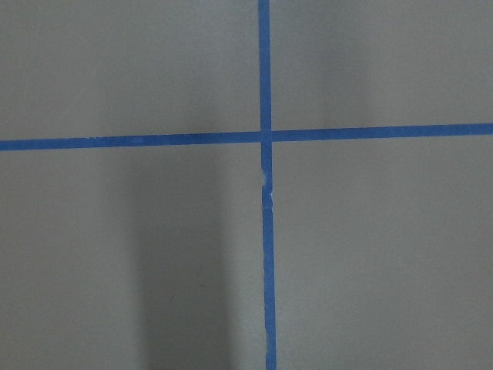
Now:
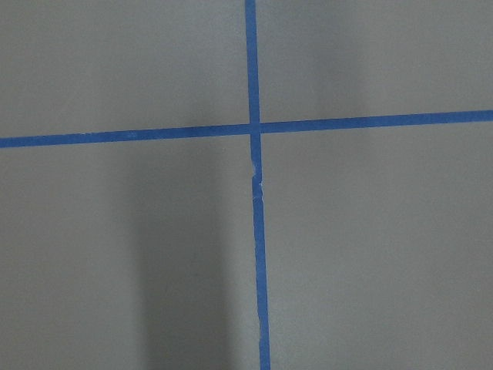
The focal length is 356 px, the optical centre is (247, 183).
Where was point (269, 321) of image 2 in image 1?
[276, 334]
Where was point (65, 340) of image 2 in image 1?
[66, 350]
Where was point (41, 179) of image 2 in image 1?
[42, 184]
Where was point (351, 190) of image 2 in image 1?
[364, 202]
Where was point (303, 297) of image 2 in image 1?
[311, 310]
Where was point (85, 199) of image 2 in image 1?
[88, 205]
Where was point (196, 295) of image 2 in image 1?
[201, 307]
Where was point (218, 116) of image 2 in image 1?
[228, 122]
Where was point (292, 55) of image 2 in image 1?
[306, 60]
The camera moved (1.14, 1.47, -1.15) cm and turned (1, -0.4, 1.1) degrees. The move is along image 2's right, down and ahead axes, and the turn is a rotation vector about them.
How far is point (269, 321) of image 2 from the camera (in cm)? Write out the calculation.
In image 1: (276, 334)
Lens distortion: small
Corrected for the turn = (276, 334) rotated by (-1, 0.4, -1.1) degrees = (282, 341)
Shift in y = 341 - 321 = 20 px
Pixels from centre = 341 - 183 = 158 px
Depth = (focal length * move down - pixels from centre * move ahead) / shift = (356 * 1.47 - 158 * (-1.15)) / 20 = (523.32 - (-181.7)) / 20 = 705.02 / 20 = 35.3 cm
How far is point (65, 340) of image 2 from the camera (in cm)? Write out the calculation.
In image 1: (66, 350)
Lens distortion: small
Corrected for the turn = (66, 350) rotated by (-1, 0.4, -1.1) degrees = (71, 360)
Shift in y = 360 - 340 = 20 px
Pixels from centre = 360 - 183 = 177 px
Depth = (focal length * move down - pixels from centre * move ahead) / shift = (356 * 1.47 - 177 * (-1.15)) / 20 = (523.32 - (-203.55)) / 20 = 726.87 / 20 = 36.3 cm
